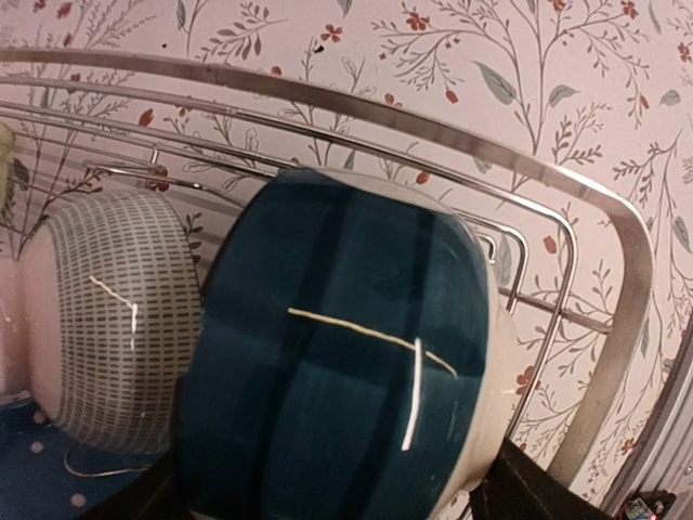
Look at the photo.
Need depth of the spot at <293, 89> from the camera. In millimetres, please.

82 millimetres.

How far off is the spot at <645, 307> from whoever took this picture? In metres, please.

0.078 metres.

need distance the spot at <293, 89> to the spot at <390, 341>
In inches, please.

2.4 inches.

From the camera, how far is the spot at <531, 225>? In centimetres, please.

18.9 centimetres.

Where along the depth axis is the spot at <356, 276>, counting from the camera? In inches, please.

2.5 inches.

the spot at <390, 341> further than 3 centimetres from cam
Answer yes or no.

Yes.

